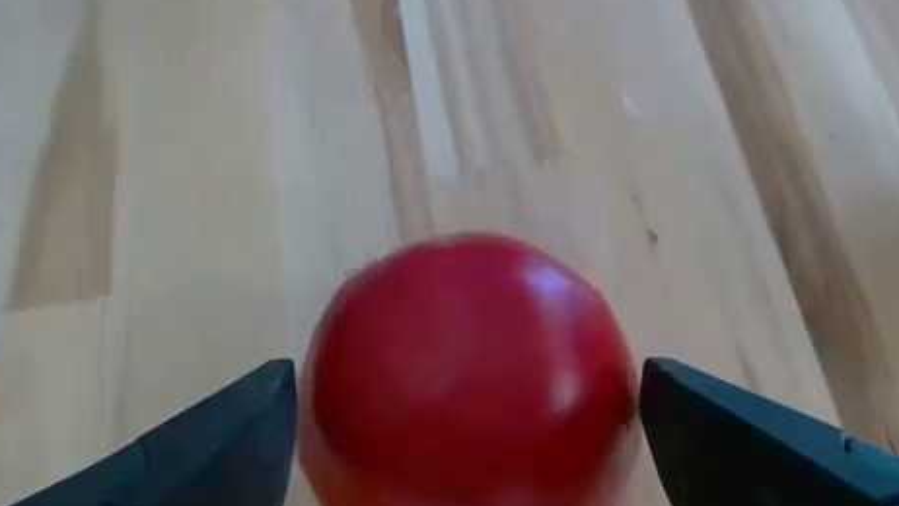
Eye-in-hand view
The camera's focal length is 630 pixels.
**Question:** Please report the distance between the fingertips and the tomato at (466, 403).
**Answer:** 0.2 in.

